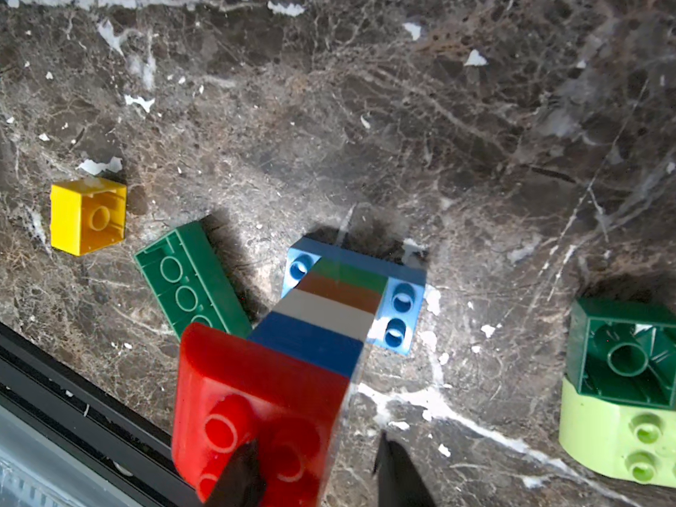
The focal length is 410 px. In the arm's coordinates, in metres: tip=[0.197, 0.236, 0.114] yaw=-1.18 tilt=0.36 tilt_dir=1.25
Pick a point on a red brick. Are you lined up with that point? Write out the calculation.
Red brick: at (242, 387)
Spot straight below the gripper: (317, 458)
Error right in the image ≈ -0.017 m
Error up in the image ≈ 0.016 m
Image right, in the arm's axes = (cos(yaw), sin(yaw)) = (cos(-1.18), sin(-1.18)) = (0.381, -0.925)
Image up, in the arm's axes = (-sin(yaw), cos(yaw)) = (0.925, 0.381)
Move = error right × image right + error up × image up = -0.017 × (0.381, -0.925) + 0.016 × (0.925, 0.381) = (0.008, 0.022) m
Target = tip + move = (0.197, 0.236) + (0.008, 0.022) = (0.205, 0.258) m
Length of the move = √(0.008² + 0.022²) = 0.023 m
Lined up (within 0.02 m)? 0.023 ≥ 0.02, so no
